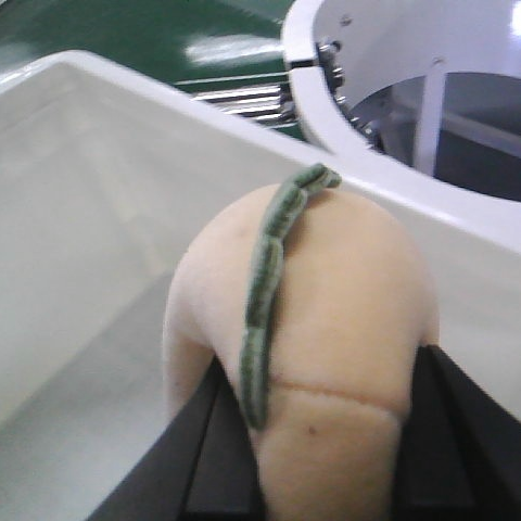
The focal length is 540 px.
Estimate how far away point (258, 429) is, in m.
0.08
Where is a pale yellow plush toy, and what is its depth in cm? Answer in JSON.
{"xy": [347, 315], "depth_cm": 8.6}
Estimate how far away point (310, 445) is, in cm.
7.8
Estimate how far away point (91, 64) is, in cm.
31.7
